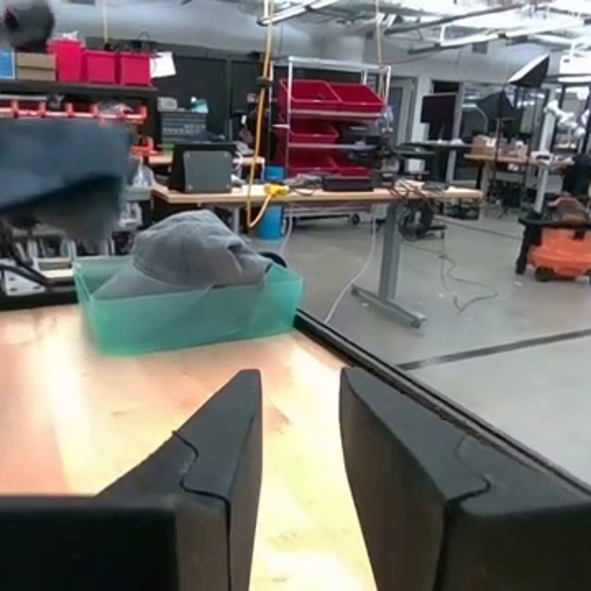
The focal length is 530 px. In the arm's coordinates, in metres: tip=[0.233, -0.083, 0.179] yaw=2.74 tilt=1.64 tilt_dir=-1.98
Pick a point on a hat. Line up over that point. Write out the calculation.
Hat: pixel (54, 164)
Going straight down, the gripper lands: below the image
Gap right in the image ≈ -0.144 m
Gap up in the image ≈ 0.286 m
Image right, in the arm's axes = (cos(yaw), sin(yaw)) = (cos(2.74), sin(2.74)) = (-0.920, 0.391)
Image up, in the arm's axes = (-sin(yaw), cos(yaw)) = (-0.391, -0.920)
Move = gap right · image right + gap up · image up = -0.144 · (-0.920, 0.391) + 0.286 · (-0.391, -0.920) = (0.021, -0.319) m
New position = tip + move = (0.233, -0.083) + (0.021, -0.319) = (0.254, -0.402) m
Distance to move = √(0.021² + (-0.319)²) = 0.320 m
Already lined up (within 0.02 m)? 0.320 ≥ 0.02, so no
